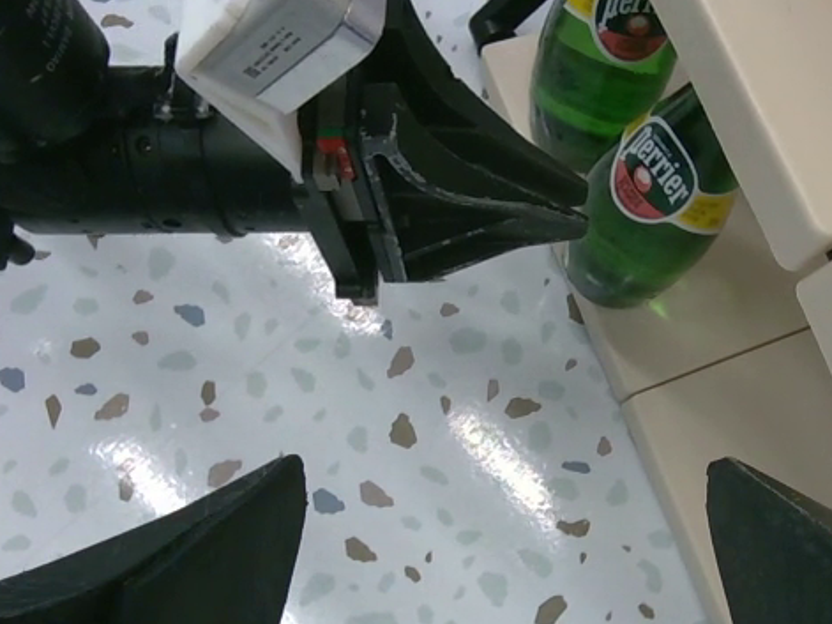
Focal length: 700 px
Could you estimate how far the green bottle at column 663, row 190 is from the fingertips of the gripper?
It measures 17.0 centimetres.
